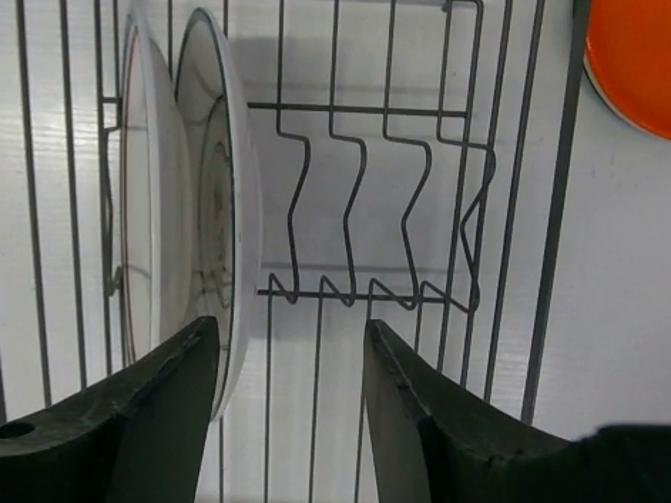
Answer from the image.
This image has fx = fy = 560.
How far does the surface at (x=569, y=422) lie from the point of view of this shot (inches)?
14.6 in from the camera.
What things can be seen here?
A wire rack, two pale plates, an orange round object, black gripper fingers and a white surface.
distance from camera to the rack at (x=512, y=180) (inches)?
Somewhere near 13.1 in.
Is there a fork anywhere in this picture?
No, none in view.
How far apart are the surface at (x=261, y=342) and the rack at (x=512, y=180) in real space, point to point (inches)?
Around 7.2 in.
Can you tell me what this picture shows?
A robot's dark gripper fingers are held over a wire dish rack with two plates standing in it, with part of an orange round object beside the rack.
